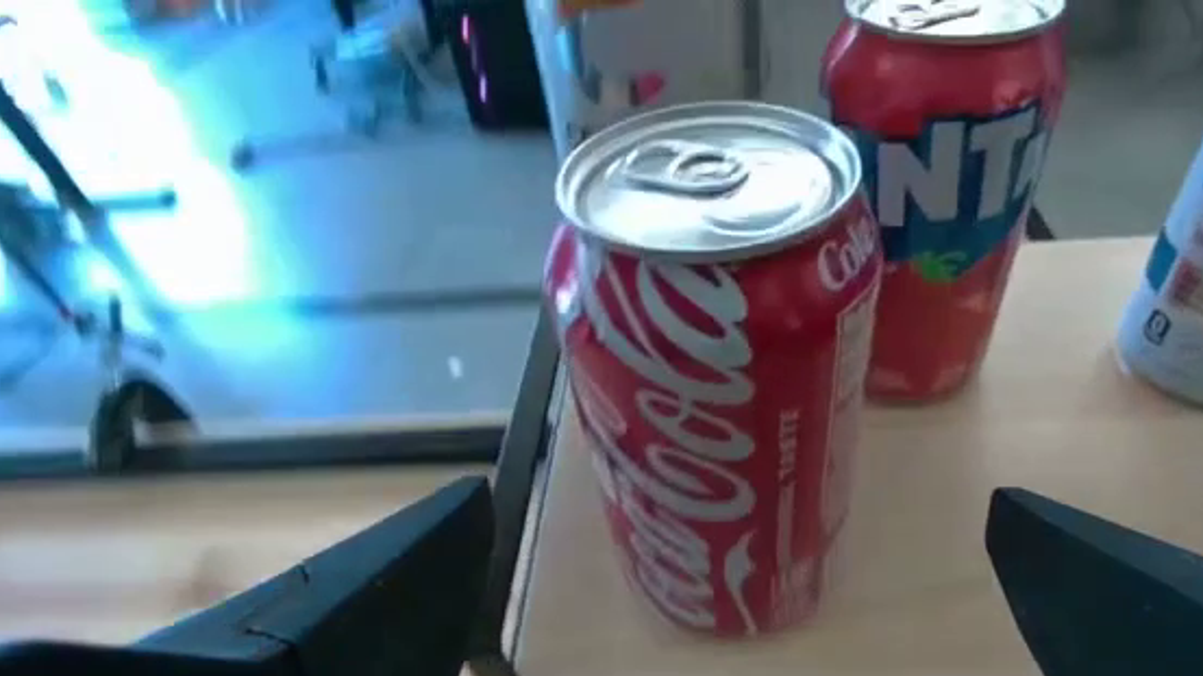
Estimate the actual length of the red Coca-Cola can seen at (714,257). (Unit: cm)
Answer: 12.3
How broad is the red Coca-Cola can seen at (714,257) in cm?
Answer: 5.6
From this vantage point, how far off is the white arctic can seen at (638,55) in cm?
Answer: 17.3
